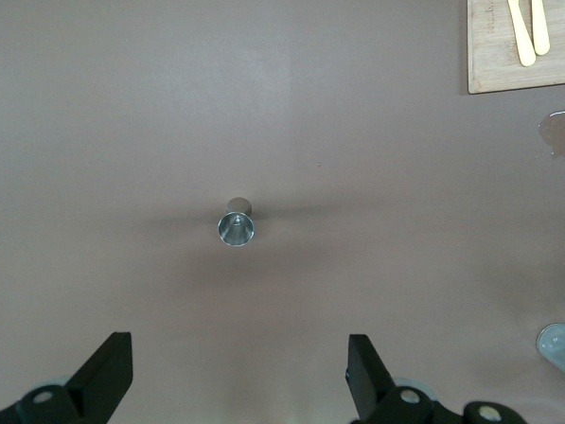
What is the separation between the fingertips and the metal jigger @ (236, 227)?
Answer:
My estimate: 33.5 centimeters.
